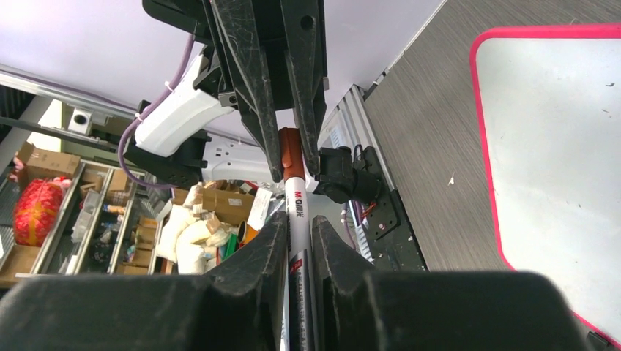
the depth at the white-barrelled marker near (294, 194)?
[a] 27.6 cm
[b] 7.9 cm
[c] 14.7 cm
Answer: [c]
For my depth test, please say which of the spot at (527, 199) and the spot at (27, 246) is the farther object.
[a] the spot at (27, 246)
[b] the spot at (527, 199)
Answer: [a]
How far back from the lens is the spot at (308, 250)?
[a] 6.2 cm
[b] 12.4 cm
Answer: [b]
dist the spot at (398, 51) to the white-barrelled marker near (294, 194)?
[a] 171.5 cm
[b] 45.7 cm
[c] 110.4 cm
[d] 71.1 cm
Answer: [d]
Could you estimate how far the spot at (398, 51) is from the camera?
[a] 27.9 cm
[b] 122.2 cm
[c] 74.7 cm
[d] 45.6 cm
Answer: [c]
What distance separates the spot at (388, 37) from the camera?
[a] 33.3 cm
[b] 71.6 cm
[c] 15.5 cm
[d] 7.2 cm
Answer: [b]
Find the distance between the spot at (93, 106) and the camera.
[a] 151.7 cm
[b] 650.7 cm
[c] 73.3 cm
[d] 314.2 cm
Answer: [c]
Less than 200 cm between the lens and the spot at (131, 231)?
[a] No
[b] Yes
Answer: [a]
